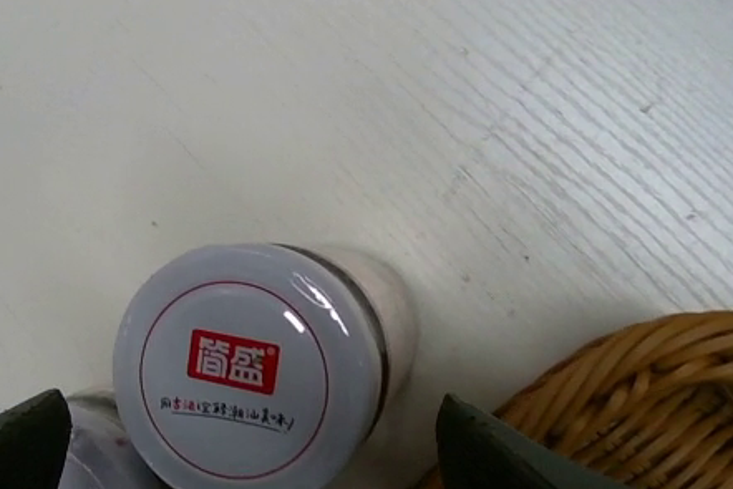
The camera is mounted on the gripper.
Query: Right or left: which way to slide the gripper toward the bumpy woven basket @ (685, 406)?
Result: Should be right.
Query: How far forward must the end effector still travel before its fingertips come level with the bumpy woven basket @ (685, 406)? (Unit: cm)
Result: The bumpy woven basket @ (685, 406): 2.4 cm.
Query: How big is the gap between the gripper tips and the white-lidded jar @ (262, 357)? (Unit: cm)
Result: 1.6 cm, roughly.
